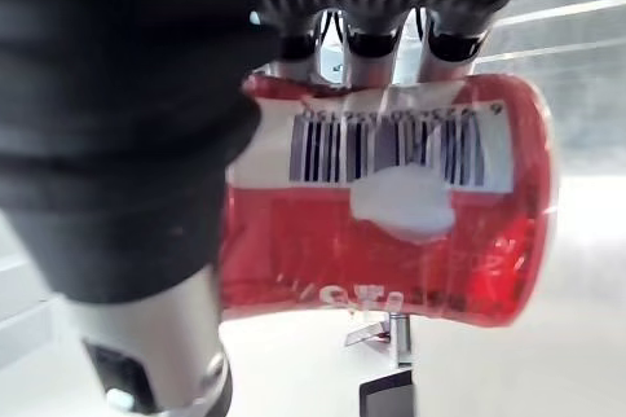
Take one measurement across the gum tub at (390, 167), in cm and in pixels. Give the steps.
Actual size ≈ 5.9 cm
Endpoints: (385, 310), (393, 88)
Size in pixels = √((393 - 385)² + (310 - 88)²) = 222 px
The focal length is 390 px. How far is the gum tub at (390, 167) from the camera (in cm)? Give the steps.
Depth = focal length × actual size / size in pixels = 390 × 5.9 / 222 = 10.4 cm
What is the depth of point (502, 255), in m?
0.10
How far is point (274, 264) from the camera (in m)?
0.10
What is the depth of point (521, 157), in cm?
9.2
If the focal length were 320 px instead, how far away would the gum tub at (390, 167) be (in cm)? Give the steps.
Depth = focal length × actual size / size in pixels = 320 × 5.9 / 222 = 8.5 cm
